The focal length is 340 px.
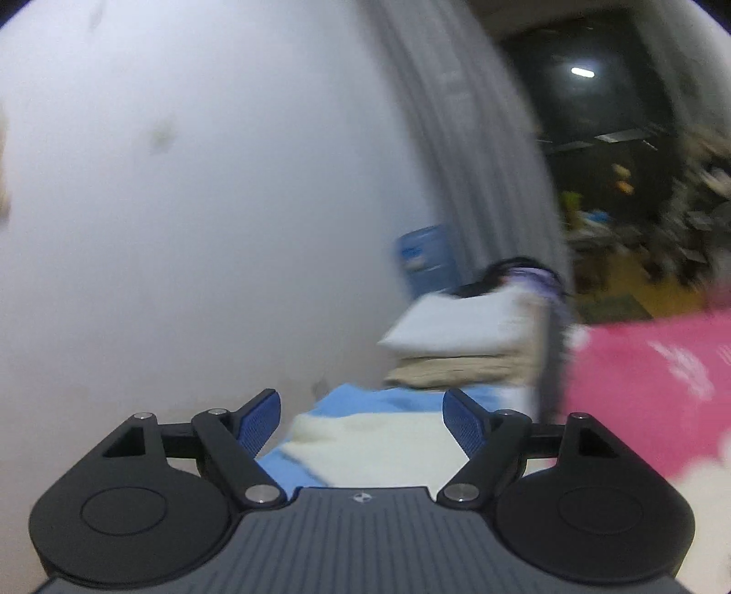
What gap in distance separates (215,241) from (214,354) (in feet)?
1.141

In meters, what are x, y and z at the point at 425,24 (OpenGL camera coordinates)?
(0.291, 1.339, -1.136)

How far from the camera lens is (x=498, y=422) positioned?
90 millimetres

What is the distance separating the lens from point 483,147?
1.268 metres

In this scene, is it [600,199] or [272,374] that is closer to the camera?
[272,374]

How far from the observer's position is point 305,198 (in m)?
1.220

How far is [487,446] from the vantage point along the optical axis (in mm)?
75

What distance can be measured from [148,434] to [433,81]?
1.665 metres

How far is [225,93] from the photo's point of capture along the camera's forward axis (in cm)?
95.6

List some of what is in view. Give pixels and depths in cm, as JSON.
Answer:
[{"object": "wall", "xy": [183, 183], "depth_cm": 89.2}]

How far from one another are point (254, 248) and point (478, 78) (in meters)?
1.166

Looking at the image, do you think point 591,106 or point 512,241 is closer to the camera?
point 512,241

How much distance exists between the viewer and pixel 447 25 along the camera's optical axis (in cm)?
108.9

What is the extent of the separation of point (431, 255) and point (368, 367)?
547mm

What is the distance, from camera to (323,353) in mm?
1248

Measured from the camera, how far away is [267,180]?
1.103 meters

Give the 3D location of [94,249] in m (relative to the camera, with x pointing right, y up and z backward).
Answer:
(-0.735, 0.177, -0.714)

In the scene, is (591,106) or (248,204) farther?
(591,106)
